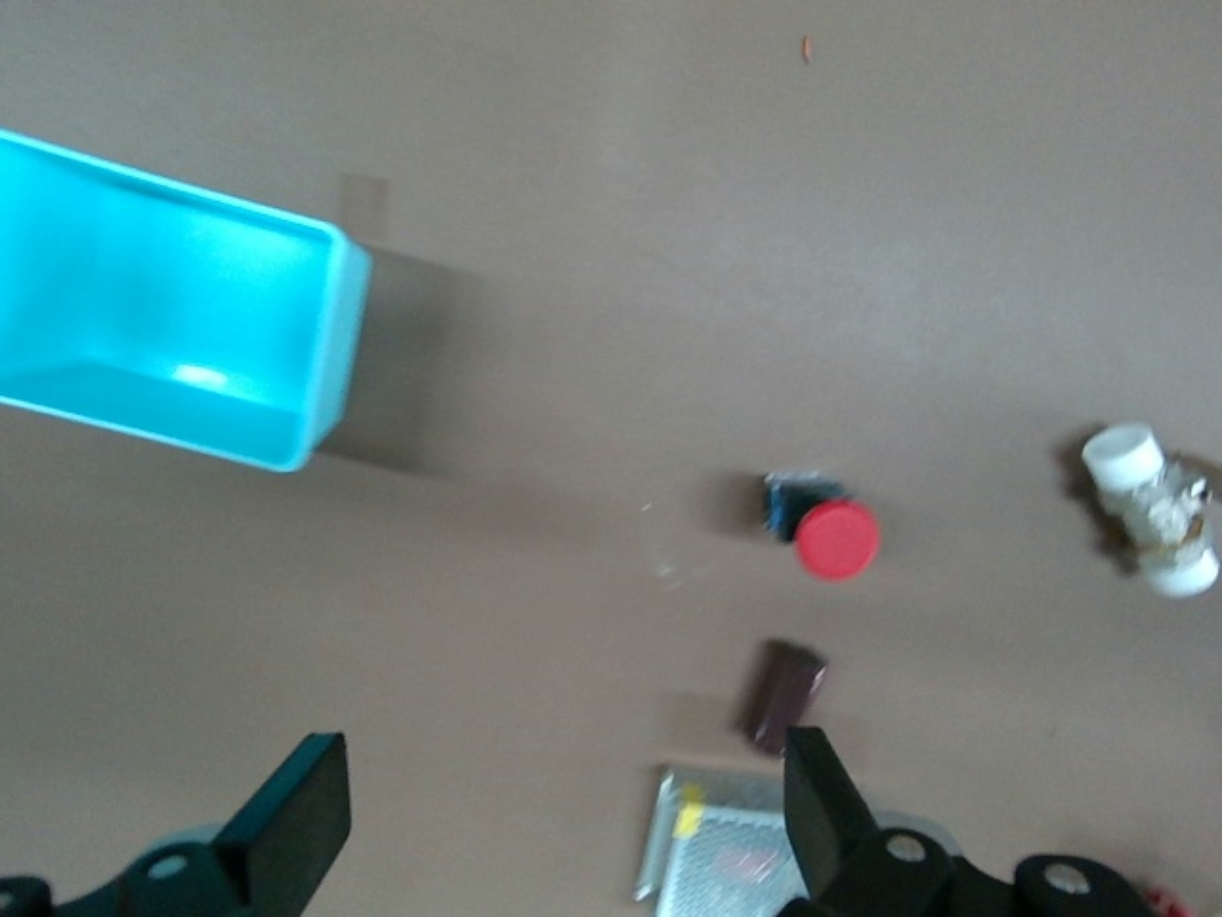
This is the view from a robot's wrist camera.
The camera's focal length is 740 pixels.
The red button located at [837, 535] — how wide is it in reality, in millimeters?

42 millimeters

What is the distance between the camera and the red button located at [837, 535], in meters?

The depth is 0.358 meters.

